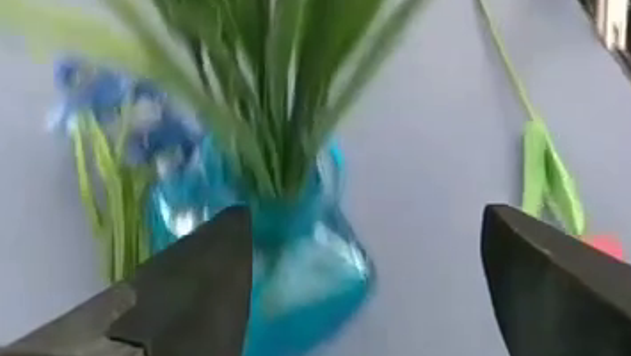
1. Tell me how to nudge the arm so it's aiming right at the vase seen at (272, 251).
left 24 millimetres, down 46 millimetres
2. What's the along-axis gap between the gripper tips and the vase seen at (272, 251)?
approx. 69 millimetres
